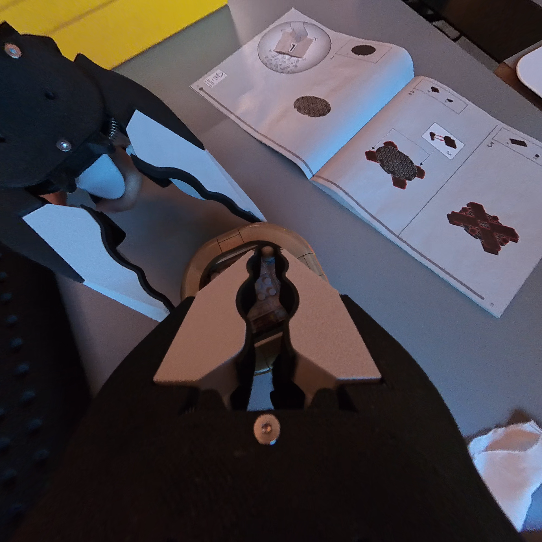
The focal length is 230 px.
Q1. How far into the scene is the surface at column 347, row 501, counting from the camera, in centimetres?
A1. 4.1 centimetres.

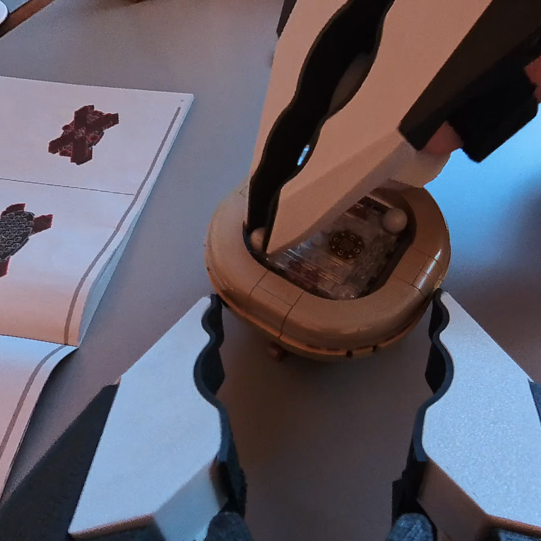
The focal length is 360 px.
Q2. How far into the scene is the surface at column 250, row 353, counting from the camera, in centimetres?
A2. 18.1 centimetres.

